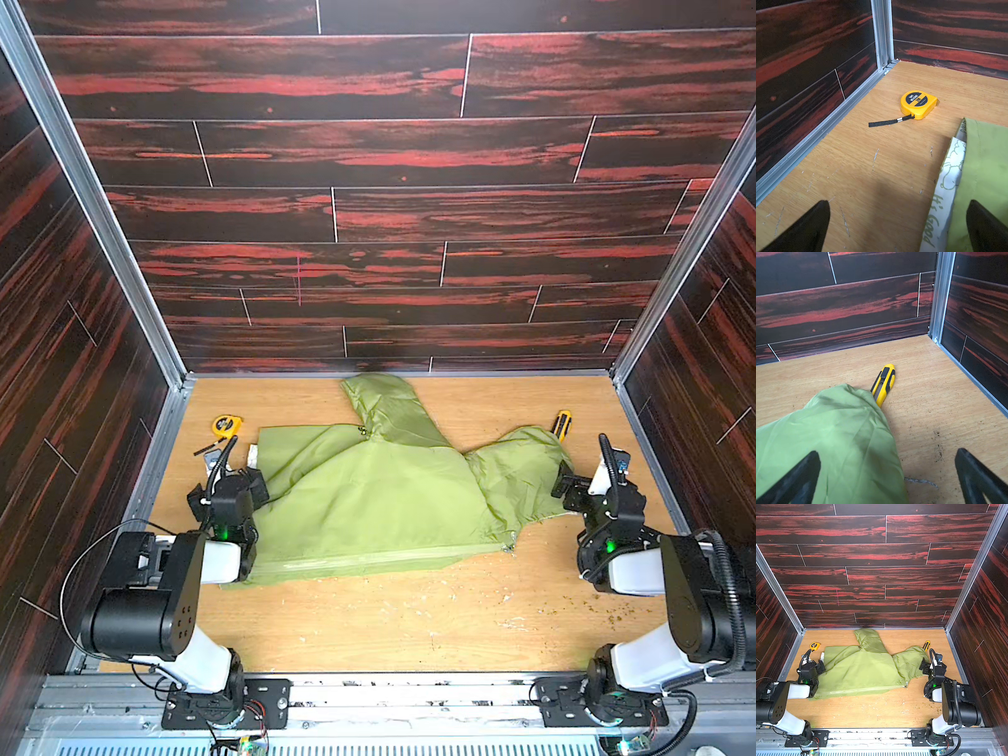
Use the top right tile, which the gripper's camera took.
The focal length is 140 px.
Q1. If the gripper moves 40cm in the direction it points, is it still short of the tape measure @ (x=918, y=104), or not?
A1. Nope

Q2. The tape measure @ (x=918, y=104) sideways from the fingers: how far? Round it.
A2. Probably 4cm to the right.

